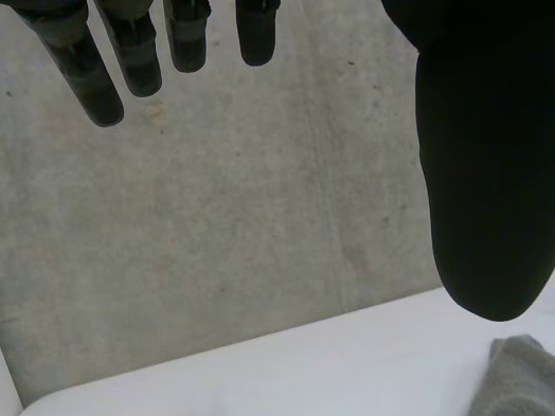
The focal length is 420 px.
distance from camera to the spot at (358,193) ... 72.4 centimetres
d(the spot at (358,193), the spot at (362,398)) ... 34.2 centimetres
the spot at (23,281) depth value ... 63.6 centimetres
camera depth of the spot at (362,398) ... 50.8 centimetres
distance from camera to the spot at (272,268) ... 71.3 centimetres
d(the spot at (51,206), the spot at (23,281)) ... 12.6 centimetres
